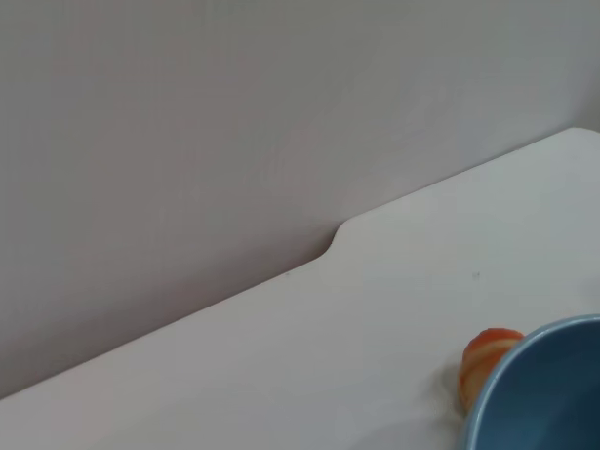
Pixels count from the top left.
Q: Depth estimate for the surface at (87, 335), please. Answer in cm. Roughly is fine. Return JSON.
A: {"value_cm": 35}
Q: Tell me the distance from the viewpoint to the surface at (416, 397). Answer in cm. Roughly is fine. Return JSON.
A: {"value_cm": 34}
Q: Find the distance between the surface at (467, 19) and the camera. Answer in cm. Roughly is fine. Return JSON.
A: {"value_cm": 44}
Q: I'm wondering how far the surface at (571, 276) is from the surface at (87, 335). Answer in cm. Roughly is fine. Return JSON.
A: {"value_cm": 34}
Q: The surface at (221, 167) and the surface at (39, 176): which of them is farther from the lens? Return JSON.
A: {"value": "surface at (221, 167)"}
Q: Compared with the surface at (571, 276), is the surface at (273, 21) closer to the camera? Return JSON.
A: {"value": true}
